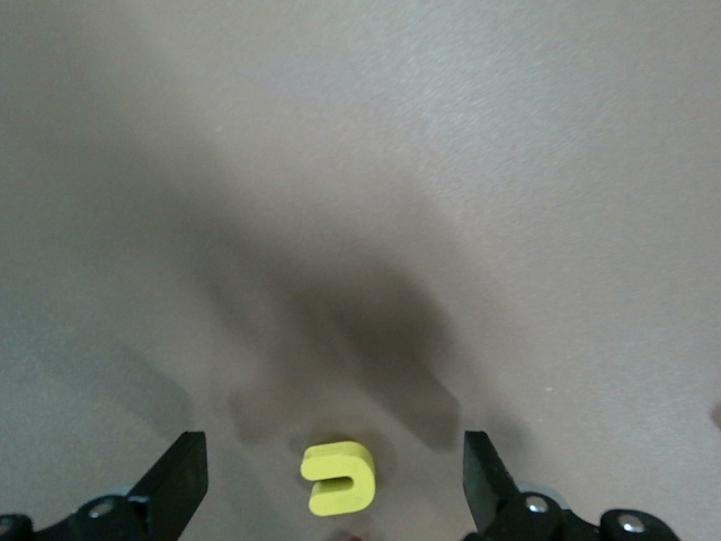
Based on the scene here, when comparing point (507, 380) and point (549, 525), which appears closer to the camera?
point (549, 525)

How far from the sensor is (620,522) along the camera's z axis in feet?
0.313

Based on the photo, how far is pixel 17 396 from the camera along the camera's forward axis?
0.152m

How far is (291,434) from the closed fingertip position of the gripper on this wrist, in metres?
0.020

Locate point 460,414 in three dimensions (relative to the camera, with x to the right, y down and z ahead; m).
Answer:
(0.033, 0.047, 0.148)

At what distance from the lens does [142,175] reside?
134mm

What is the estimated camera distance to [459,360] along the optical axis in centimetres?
14.4

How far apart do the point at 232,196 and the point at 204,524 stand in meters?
0.122

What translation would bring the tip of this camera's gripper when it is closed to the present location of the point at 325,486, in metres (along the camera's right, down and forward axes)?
(-0.003, 0.012, -0.011)

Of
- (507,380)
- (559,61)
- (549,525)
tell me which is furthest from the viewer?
(507,380)

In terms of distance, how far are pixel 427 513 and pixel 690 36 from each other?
171 millimetres

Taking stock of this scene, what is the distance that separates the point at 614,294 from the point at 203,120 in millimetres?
138

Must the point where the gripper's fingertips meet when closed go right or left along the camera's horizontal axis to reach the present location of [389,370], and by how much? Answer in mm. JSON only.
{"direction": "right", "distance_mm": 19}

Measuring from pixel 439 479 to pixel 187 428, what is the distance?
91 millimetres

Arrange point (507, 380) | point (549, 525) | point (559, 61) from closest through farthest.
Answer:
point (549, 525), point (559, 61), point (507, 380)

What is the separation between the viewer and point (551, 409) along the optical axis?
147 millimetres

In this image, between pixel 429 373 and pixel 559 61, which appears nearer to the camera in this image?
pixel 559 61

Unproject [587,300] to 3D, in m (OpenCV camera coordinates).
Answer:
(0.071, 0.008, 0.138)

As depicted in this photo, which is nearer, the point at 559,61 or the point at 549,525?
the point at 549,525

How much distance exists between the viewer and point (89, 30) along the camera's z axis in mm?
125

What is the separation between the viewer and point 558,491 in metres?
0.154

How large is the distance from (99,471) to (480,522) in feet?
0.442

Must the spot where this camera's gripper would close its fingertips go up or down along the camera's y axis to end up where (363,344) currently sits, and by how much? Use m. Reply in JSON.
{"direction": "up", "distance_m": 0.040}

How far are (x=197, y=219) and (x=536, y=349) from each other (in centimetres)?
11.7

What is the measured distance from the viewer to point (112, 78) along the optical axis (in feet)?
0.420

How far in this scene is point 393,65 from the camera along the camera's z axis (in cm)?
12.5

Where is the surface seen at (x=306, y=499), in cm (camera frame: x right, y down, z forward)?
(-2.1, 8.2, 15.8)
